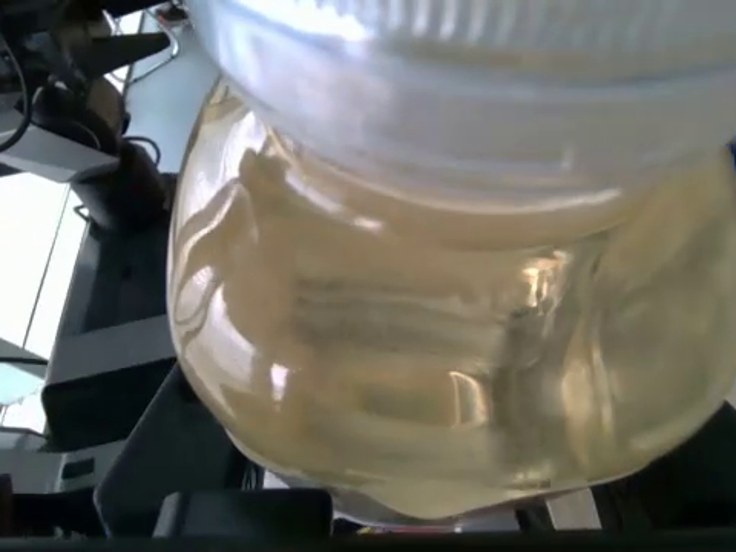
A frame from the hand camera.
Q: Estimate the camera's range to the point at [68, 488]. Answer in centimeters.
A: roughly 38.0 cm
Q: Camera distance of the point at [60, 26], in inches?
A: roughly 14.6 in
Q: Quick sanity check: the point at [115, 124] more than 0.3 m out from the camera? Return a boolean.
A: true
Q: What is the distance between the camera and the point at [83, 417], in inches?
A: roughly 17.6 in
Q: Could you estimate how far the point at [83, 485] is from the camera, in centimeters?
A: roughly 38.5 cm
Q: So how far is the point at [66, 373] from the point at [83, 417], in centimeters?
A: roughly 4.3 cm
